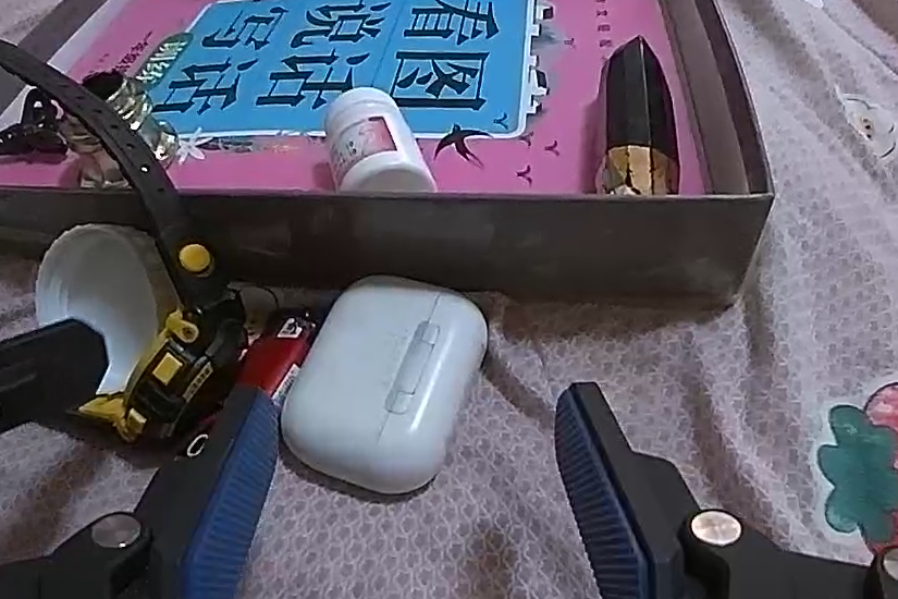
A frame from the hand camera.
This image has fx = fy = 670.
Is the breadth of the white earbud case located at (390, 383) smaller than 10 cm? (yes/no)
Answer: yes
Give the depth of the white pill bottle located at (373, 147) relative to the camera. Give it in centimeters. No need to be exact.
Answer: It's roughly 18 cm from the lens.
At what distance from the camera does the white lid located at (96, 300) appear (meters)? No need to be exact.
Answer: About 0.19 m from the camera.
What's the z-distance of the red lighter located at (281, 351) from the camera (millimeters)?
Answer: The camera is 179 mm from the red lighter located at (281, 351).
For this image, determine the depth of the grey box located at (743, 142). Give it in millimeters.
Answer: Approximately 177 mm.
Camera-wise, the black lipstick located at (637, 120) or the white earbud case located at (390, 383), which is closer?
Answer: Closer: the white earbud case
